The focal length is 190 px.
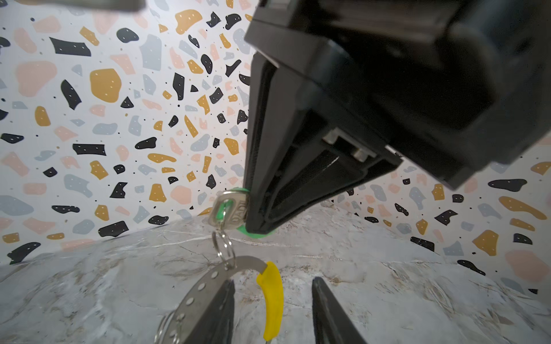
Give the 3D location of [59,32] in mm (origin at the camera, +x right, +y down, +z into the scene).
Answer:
(-403, -267, 366)

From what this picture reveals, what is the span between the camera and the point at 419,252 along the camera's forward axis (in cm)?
46.3

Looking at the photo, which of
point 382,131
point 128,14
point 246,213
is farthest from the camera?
point 128,14

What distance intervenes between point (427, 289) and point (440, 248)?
0.702 ft

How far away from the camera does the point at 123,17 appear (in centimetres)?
41.3

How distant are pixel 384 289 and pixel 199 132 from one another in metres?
0.570

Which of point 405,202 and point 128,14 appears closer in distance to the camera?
point 128,14

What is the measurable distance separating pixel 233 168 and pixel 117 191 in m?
0.316

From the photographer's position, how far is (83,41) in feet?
1.269

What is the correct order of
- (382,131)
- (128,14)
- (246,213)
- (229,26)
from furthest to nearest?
(229,26), (128,14), (246,213), (382,131)

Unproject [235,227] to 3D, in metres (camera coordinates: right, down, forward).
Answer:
(-0.020, 0.024, 0.106)

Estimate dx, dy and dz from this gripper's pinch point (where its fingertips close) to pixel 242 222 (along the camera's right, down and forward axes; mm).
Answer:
(-15, -30, 11)

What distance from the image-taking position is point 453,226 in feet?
1.589

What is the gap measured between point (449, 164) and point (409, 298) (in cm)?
39.9

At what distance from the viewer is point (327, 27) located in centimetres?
5.9

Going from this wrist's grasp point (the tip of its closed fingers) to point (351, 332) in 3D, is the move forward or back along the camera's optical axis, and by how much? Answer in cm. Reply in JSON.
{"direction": "back", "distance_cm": 3.2}

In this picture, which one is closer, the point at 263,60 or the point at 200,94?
the point at 263,60

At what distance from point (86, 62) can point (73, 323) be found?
1.473 feet

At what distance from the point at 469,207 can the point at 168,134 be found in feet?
2.528

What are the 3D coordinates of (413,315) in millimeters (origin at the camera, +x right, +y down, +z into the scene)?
(235, 207, 316)

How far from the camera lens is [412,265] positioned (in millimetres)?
424

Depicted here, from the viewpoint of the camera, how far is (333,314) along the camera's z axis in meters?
0.070

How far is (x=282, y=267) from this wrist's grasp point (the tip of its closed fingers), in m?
0.331

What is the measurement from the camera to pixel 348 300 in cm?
33.8

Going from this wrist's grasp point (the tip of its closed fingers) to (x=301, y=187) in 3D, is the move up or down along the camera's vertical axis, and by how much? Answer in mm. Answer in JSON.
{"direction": "up", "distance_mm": 48}

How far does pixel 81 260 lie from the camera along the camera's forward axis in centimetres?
39.6

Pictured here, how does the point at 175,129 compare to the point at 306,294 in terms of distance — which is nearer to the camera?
the point at 306,294
